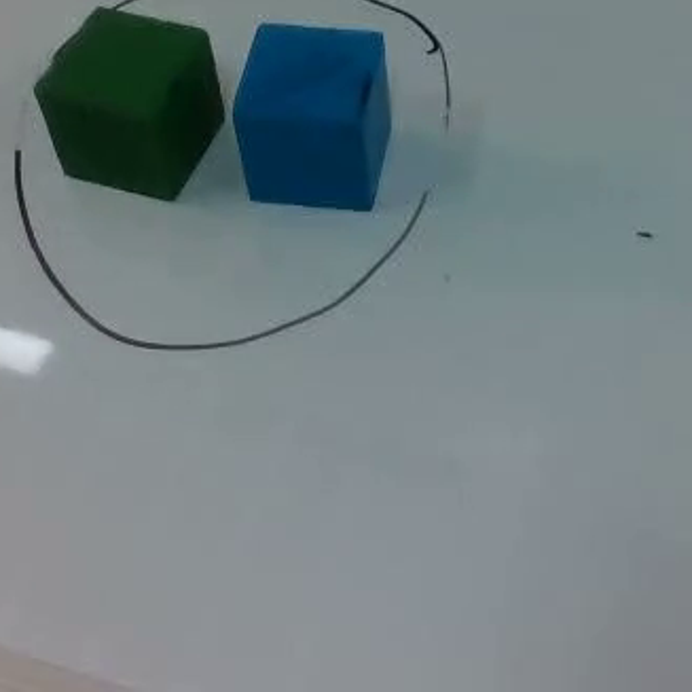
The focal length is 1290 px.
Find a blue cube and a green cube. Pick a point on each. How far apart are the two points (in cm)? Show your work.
Blue cube: at (312, 100), depth ≈ 46.1 cm
Green cube: at (130, 89), depth ≈ 47.1 cm
Gap in the image plane ≈ 6.7 cm
Depth gap = 47.1 - 46.1 = 1.0 cm
Distance = sqrt(gap in the image plane^2 + depth gap^2) = sqrt(6.7^2 + 1.0^2) = 6.8 cm
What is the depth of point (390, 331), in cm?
45.4
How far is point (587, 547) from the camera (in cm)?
39.7
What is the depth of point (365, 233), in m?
0.485
